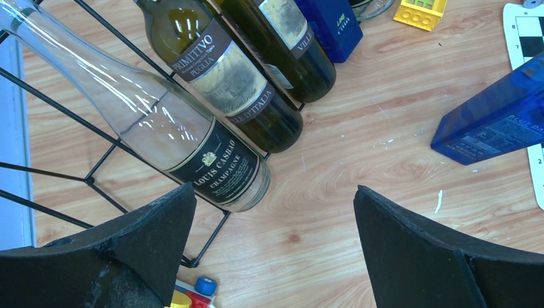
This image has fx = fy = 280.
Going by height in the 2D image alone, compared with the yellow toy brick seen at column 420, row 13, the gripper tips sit lower.
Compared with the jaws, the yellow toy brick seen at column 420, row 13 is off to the right.
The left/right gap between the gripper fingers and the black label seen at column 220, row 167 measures 2.3in left.
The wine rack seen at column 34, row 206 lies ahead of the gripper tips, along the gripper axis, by 1.5in.
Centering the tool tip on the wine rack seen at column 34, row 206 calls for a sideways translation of 8.5in left.
